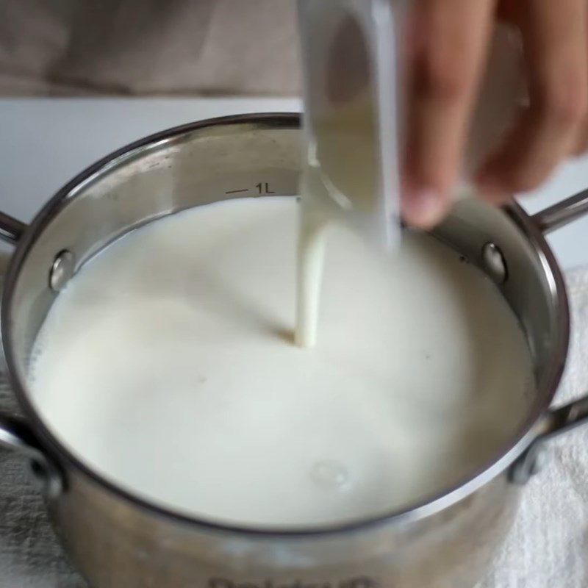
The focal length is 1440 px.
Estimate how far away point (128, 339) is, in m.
0.478
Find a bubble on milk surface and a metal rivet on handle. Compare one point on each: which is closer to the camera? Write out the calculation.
Bubble on milk surface: pixel (330, 475), depth ≈ 43.4 cm
Metal rivet on handle: pixel (62, 270), depth ≈ 48.8 cm
Comparison: 43.4 < 48.8
Answer: bubble on milk surface
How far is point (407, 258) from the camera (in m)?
0.508
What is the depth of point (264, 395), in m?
0.457
